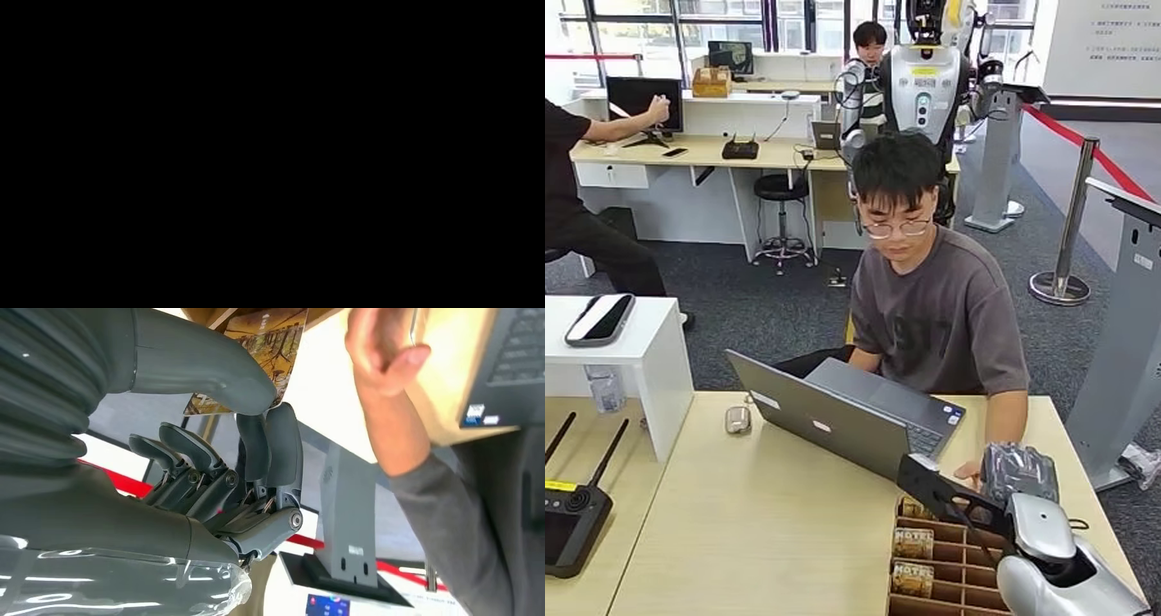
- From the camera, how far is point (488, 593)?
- 15.5 in
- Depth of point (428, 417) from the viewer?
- 15.1 in
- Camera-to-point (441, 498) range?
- 15.0 in
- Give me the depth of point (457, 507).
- 15.0 in
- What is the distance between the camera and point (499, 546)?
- 15.6 in
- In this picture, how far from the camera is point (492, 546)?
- 15.3 in
